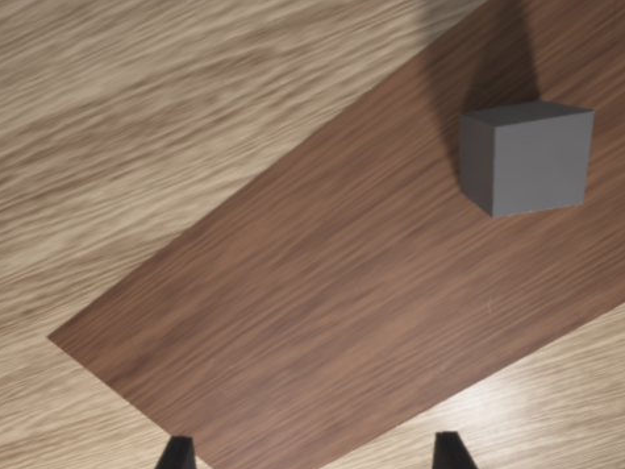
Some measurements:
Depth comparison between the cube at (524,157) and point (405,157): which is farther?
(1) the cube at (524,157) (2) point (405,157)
(2)
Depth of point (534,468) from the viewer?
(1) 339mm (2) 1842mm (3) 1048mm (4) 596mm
(1)
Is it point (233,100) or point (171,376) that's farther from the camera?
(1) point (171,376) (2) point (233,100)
(1)
